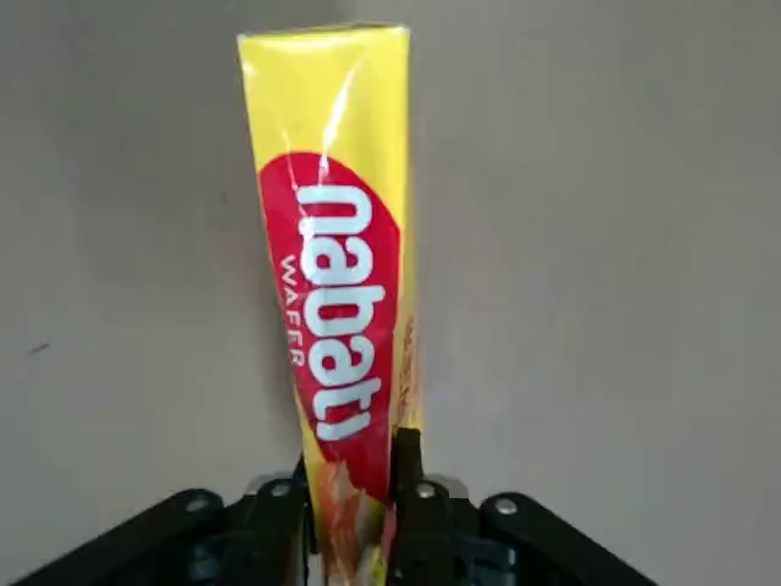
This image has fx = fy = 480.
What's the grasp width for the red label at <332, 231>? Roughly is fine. It measures about 2 centimeters.
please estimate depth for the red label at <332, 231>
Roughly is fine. It's roughly 8 centimeters from the lens.
